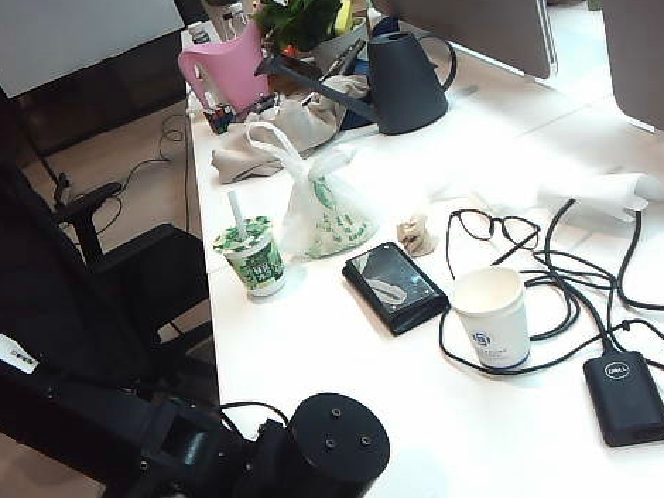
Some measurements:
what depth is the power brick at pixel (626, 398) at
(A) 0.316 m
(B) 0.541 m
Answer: (B) 0.541 m
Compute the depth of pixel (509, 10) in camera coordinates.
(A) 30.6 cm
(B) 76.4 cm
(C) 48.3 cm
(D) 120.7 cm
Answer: (D) 120.7 cm
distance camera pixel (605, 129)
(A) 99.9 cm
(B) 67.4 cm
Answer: (A) 99.9 cm
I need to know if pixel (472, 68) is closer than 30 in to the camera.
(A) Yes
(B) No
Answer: (B) No
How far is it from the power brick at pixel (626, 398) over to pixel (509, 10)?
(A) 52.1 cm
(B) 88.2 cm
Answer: (B) 88.2 cm
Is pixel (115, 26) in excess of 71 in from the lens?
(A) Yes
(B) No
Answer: (A) Yes
